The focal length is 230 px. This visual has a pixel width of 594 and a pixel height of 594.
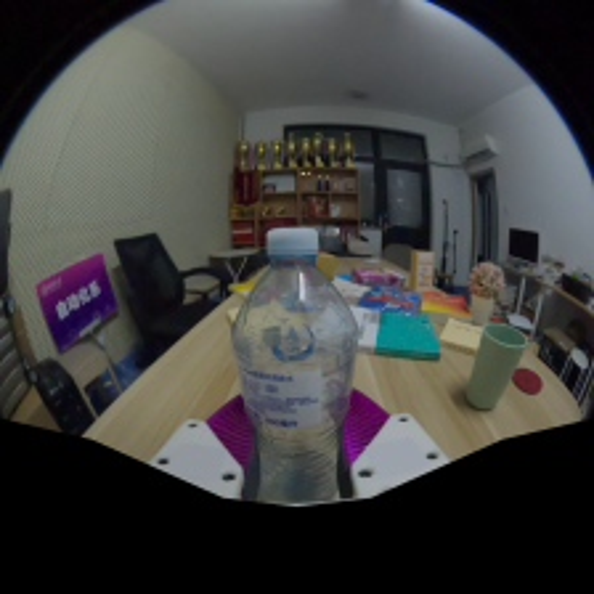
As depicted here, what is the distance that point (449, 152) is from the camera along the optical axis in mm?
2760

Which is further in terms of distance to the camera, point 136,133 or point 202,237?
point 202,237

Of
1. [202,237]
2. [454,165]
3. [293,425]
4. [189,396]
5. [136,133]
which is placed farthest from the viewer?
[454,165]

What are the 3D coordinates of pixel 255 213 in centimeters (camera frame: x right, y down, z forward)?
(-61.8, -119.4, 318.3)

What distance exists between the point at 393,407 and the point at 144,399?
35.9cm

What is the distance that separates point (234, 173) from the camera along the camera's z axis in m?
3.05

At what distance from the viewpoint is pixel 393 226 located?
335.0cm

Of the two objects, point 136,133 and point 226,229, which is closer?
point 136,133

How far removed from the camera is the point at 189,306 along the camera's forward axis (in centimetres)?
153.8

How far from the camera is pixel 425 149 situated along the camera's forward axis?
283.2 cm

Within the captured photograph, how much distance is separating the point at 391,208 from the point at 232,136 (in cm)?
271.1

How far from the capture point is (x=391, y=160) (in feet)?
9.92

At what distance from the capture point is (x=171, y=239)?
191.9 cm

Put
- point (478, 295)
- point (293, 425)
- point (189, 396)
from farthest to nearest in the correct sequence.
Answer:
point (478, 295) > point (189, 396) > point (293, 425)

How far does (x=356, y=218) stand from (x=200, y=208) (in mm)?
2105

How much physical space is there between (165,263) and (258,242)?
2.02 m

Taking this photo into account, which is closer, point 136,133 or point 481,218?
point 136,133

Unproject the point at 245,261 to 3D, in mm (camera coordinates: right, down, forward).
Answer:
(-625, -406, 2659)

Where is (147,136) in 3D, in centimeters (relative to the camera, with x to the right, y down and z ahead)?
(-124.5, -130.9, 121.4)

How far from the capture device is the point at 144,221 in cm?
151.0

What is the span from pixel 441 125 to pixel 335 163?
2335 mm

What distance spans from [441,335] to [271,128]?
12.609 ft

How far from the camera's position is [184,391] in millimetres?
295
